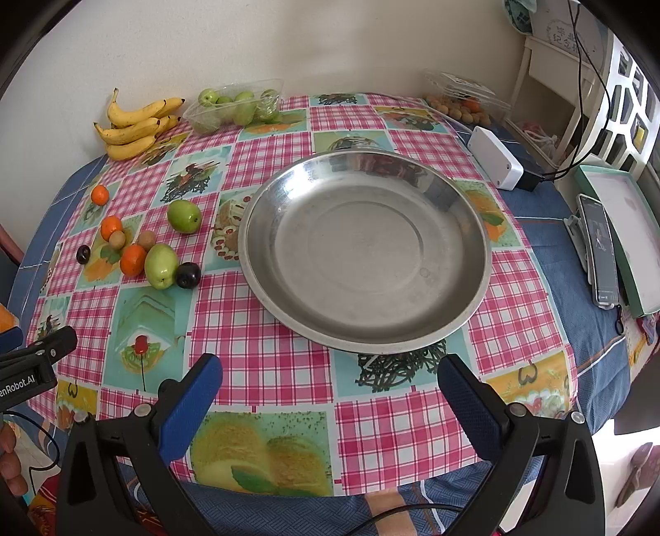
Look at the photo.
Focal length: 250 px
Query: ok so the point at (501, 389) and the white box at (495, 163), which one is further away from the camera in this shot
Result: The white box at (495, 163)
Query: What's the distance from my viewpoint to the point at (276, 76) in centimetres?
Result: Roughly 39.9 centimetres
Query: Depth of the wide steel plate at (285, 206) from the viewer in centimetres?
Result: Roughly 26.0 centimetres
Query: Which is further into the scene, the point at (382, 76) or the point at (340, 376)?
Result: The point at (382, 76)
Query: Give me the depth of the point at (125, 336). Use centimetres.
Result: Roughly 19.8 centimetres
